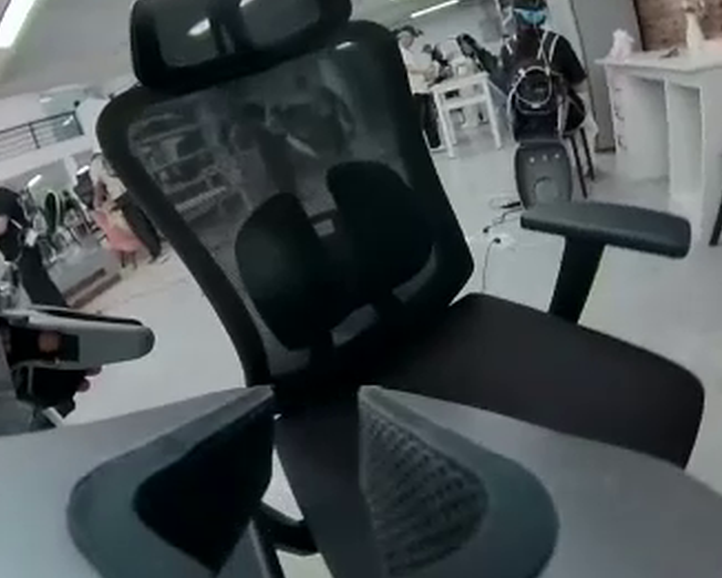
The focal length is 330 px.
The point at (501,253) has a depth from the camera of 162.3 cm.
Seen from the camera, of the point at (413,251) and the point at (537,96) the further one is the point at (537,96).
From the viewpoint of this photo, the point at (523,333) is 52.6 cm away.
